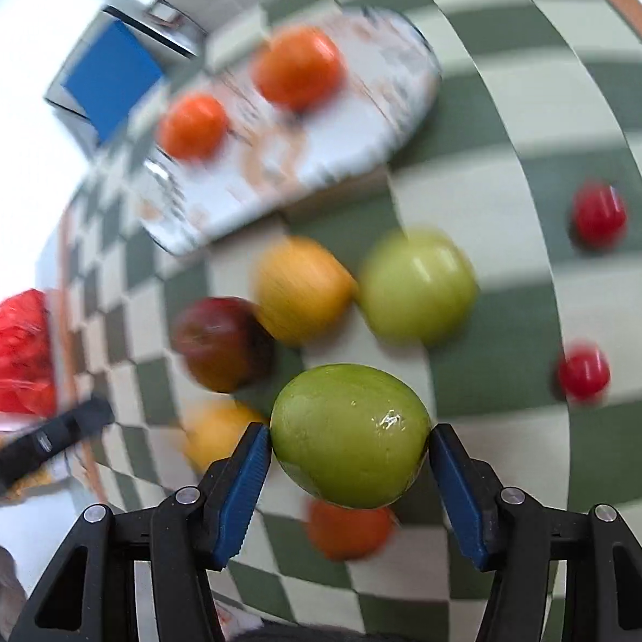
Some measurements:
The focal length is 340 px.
<question>How wide is the green fruit at pixel (349, 431), for grasping purposes? No need to be exact.</question>
<answer>roughly 5cm</answer>
<question>i need the depth for the orange fruit at pixel (192, 129)
No need to be exact.</question>
<answer>roughly 20cm</answer>
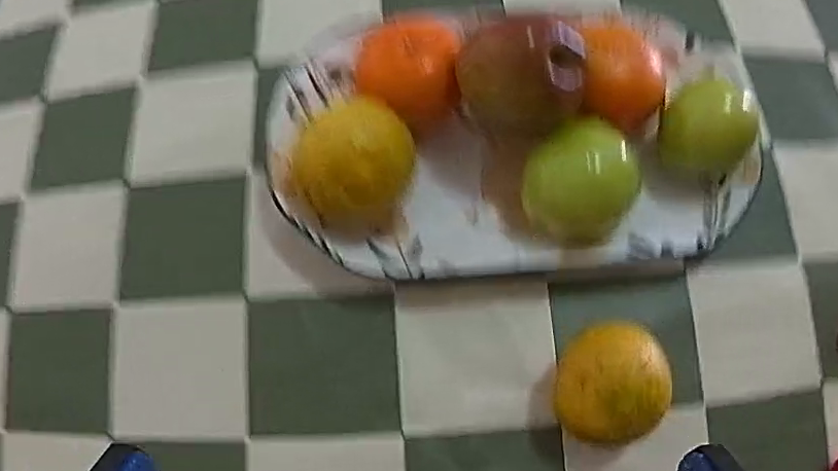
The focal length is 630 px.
<question>How wide is the green apple at pixel (583, 180), for grasping purposes? No need to be exact.</question>
<answer>roughly 5cm</answer>
<question>i need the depth for the green apple at pixel (583, 180)
No need to be exact.</question>
<answer>roughly 28cm</answer>
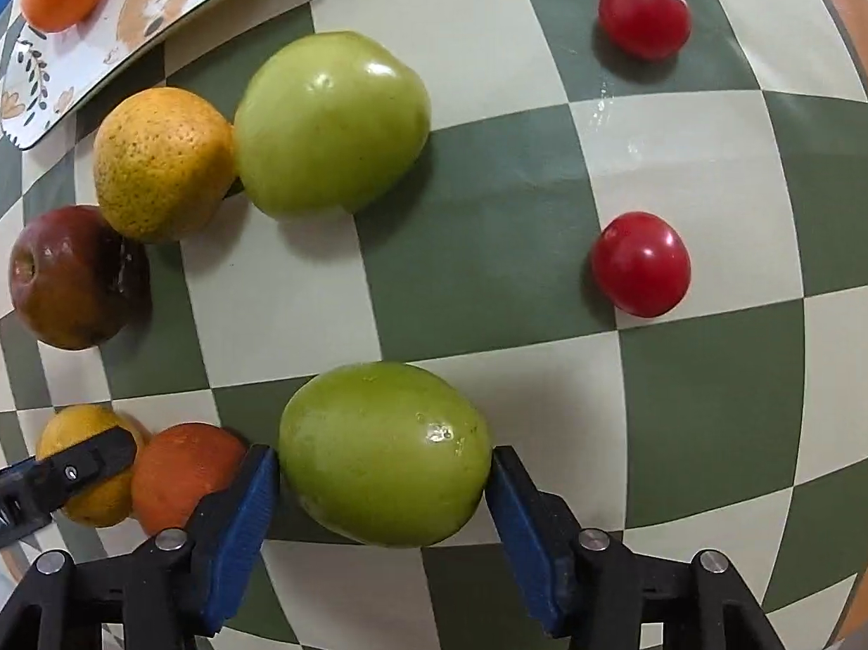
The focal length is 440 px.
<question>i need the depth for the lemon at pixel (162, 148)
No need to be exact.</question>
<answer>roughly 11cm</answer>
